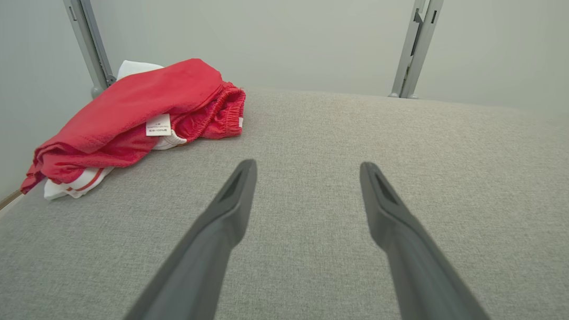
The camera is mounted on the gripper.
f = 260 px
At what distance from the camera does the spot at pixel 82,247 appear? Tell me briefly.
Approximately 22.7 centimetres.

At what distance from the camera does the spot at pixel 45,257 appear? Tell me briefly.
Approximately 22.0 centimetres.

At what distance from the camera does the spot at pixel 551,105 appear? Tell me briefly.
Approximately 80.5 centimetres.

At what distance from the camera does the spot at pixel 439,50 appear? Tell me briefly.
Approximately 77.1 centimetres.

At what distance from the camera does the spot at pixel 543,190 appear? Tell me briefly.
Approximately 27.7 centimetres.

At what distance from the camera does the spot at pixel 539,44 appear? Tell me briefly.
Approximately 71.3 centimetres.

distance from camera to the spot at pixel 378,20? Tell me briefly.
Depth: 74.0 centimetres.

